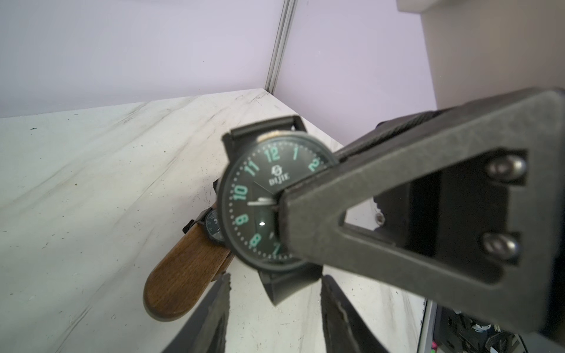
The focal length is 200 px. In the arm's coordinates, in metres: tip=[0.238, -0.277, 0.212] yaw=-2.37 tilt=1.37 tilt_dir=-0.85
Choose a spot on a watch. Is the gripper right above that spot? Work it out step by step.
Watch: pixel (269, 202)
Spot straight below the gripper: (278, 286)
Offset right in the picture ~ -0.018 m
Offset up in the picture ~ -0.004 m
Picture right, in the arm's axes = (cos(yaw), sin(yaw)) = (cos(-2.37), sin(-2.37)) = (-0.717, -0.697)
Picture up, in the arm's axes = (-sin(yaw), cos(yaw)) = (0.697, -0.717)
Move = offset right * picture right + offset up * picture up = -0.018 * (-0.717, -0.697) + (-0.004) * (0.697, -0.717) = (0.010, 0.015) m
Target = tip + move = (0.238, -0.277) + (0.010, 0.015) = (0.248, -0.262) m
Length of the move = sqrt(0.010**2 + 0.015**2) = 0.018 m
Lined up (within 0.02 m)? 0.018 < 0.02, so yes
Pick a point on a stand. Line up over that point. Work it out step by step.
Stand: pixel (183, 271)
Spot straight below the gripper: (278, 286)
Offset right in the picture ~ -0.063 m
Offset up in the picture ~ 0.050 m
Picture right, in the arm's axes = (cos(yaw), sin(yaw)) = (cos(-2.37), sin(-2.37)) = (-0.717, -0.697)
Picture up, in the arm's axes = (-sin(yaw), cos(yaw)) = (0.697, -0.717)
Move = offset right * picture right + offset up * picture up = -0.063 * (-0.717, -0.697) + 0.050 * (0.697, -0.717) = (0.080, 0.008) m
Target = tip + move = (0.238, -0.277) + (0.080, 0.008) = (0.318, -0.269) m
Length of the move = sqrt(0.080**2 + 0.008**2) = 0.080 m
Lined up before the move (within 0.02 m)? 0.080 >= 0.02, so no
